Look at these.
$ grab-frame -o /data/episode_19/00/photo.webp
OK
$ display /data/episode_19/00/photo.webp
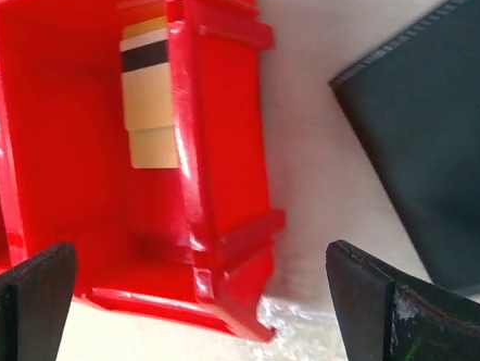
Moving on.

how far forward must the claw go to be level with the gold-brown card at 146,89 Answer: 123 mm
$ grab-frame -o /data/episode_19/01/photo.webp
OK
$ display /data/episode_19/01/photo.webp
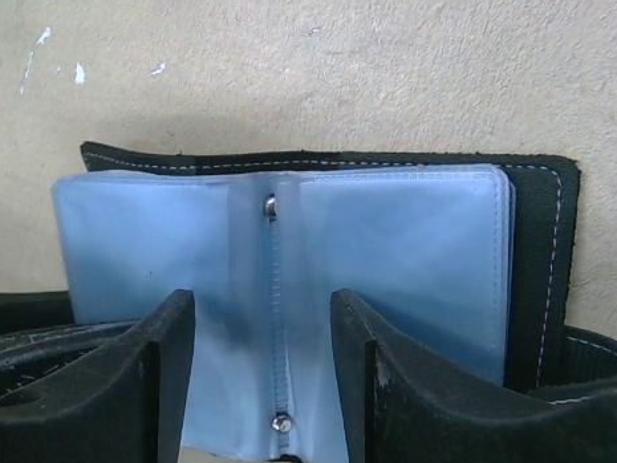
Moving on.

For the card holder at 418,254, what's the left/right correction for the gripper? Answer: 40 mm right
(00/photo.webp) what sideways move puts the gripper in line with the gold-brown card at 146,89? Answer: 32 mm left
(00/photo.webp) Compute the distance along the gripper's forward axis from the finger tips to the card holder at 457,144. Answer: 34 mm
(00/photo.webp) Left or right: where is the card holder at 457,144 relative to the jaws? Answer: right
